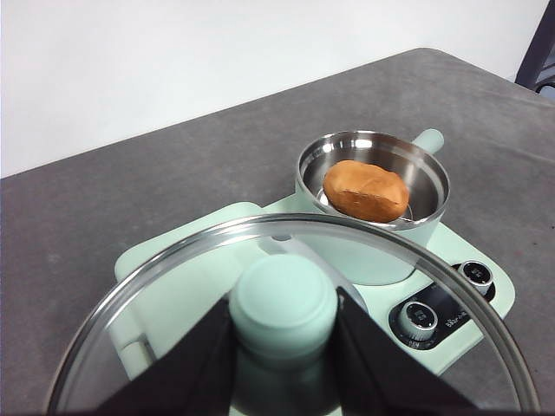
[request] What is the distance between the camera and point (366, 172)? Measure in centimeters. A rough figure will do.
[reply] 41
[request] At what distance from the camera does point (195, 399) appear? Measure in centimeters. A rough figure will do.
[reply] 7
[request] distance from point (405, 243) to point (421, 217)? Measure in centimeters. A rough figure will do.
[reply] 27
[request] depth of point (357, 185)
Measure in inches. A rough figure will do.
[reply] 16
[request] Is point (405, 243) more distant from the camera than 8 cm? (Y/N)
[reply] Y
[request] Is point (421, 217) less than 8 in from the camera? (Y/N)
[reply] N
